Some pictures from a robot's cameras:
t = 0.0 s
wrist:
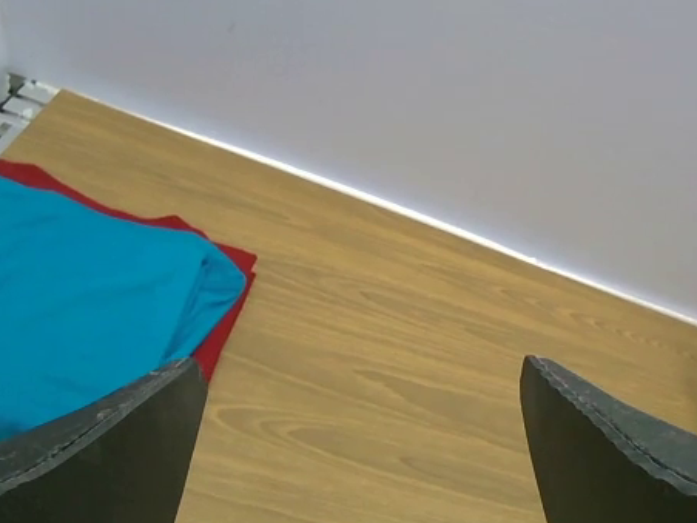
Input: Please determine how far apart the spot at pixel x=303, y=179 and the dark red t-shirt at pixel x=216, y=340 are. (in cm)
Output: 25.5 cm
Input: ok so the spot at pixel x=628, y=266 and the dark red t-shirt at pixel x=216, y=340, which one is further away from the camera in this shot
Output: the spot at pixel x=628, y=266
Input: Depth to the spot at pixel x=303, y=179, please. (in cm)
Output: 68.7 cm
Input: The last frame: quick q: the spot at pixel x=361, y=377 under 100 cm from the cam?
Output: yes
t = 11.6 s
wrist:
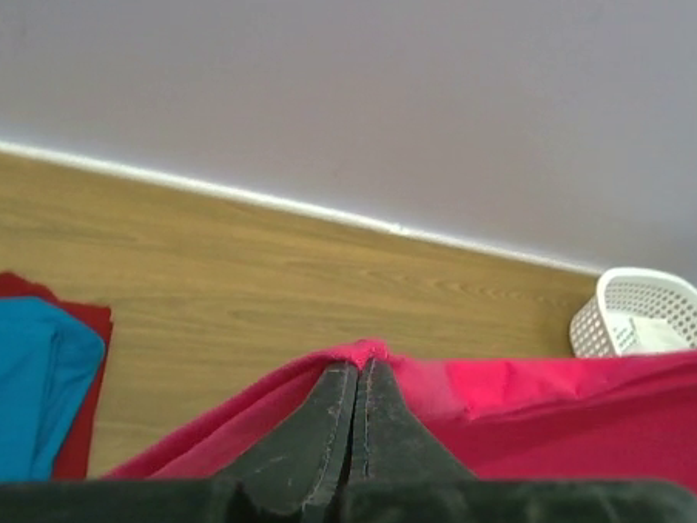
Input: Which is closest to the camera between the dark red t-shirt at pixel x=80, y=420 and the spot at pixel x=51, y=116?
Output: the dark red t-shirt at pixel x=80, y=420
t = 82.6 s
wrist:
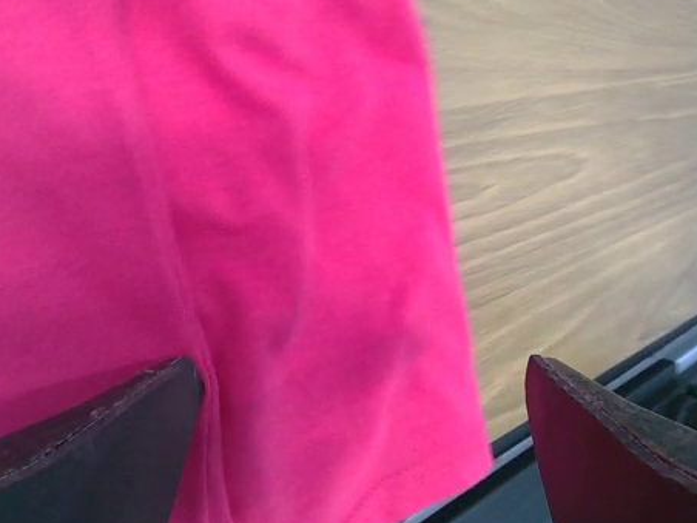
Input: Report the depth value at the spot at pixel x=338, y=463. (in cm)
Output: 18.5 cm
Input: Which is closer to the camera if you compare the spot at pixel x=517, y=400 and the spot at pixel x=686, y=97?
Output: the spot at pixel x=517, y=400
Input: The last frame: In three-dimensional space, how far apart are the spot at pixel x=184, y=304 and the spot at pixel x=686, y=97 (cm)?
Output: 30.0 cm
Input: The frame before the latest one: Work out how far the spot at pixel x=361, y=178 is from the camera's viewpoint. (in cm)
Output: 68.1 cm
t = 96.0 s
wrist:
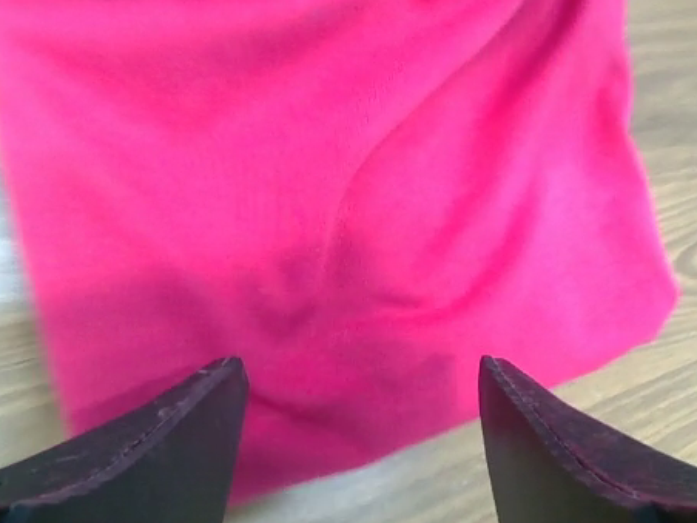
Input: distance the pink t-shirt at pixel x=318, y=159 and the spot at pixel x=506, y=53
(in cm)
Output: 8.5 cm
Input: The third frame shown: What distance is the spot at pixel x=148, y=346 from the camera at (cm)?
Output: 15.5 cm
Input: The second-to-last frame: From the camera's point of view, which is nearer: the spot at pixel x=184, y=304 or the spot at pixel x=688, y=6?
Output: the spot at pixel x=184, y=304
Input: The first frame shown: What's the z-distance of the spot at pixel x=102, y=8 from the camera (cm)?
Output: 60.3 cm
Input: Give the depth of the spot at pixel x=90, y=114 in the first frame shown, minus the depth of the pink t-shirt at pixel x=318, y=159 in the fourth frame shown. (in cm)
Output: 46.8 cm
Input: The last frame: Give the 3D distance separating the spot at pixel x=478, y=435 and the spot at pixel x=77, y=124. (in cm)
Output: 15.3 cm
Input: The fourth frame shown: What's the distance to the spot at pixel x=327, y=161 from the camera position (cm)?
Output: 17.7 cm
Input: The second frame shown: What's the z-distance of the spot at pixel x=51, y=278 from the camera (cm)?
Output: 53.9 cm
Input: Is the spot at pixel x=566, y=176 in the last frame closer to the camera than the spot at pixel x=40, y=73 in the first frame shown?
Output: yes
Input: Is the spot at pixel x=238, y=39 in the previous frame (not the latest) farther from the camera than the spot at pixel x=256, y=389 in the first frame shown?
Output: no
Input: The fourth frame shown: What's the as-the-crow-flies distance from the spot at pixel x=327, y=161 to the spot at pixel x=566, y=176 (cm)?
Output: 9.6 cm
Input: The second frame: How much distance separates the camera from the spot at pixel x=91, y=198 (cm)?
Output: 60.0 cm
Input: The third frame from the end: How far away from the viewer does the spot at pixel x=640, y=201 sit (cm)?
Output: 75.8 cm
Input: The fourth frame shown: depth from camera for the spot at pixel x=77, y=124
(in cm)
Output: 15.2 cm
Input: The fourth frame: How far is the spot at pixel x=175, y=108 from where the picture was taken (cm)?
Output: 16.3 cm
